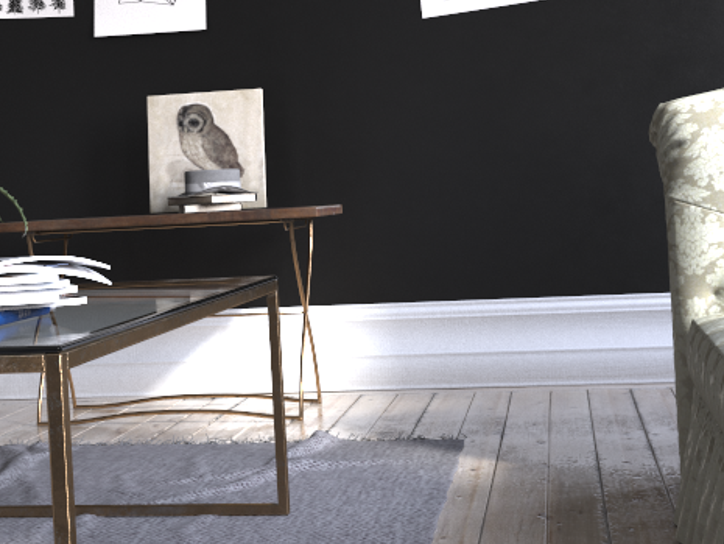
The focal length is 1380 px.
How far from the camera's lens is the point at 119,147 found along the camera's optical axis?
542 cm

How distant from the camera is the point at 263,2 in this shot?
530 centimetres

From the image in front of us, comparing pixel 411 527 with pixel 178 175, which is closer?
pixel 411 527

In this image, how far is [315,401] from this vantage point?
5.01 m

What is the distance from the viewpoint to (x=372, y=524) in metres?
3.13

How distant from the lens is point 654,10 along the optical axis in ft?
16.7

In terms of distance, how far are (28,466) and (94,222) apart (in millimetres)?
987

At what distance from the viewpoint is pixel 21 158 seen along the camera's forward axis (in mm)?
5480

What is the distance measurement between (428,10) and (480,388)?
144 cm

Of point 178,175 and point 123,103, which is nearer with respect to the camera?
point 178,175

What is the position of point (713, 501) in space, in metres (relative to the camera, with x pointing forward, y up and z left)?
(2.48, -0.40, -0.61)

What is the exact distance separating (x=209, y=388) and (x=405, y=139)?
1231 mm

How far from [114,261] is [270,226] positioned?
2.13 feet

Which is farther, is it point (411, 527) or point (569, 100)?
point (569, 100)

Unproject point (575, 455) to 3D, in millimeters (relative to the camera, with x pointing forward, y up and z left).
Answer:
(3848, -500, -581)

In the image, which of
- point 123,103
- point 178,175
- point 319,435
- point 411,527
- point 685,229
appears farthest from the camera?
point 123,103

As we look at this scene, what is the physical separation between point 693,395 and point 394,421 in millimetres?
1472

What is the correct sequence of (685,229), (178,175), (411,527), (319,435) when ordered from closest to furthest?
(411,527)
(685,229)
(319,435)
(178,175)

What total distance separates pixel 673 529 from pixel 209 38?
303cm

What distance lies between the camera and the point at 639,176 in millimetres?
5154

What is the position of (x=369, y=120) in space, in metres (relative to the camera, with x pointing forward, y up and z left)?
(5.28, 0.58, -0.03)

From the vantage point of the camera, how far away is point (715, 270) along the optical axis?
10.8 feet

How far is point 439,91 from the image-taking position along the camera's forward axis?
17.2ft
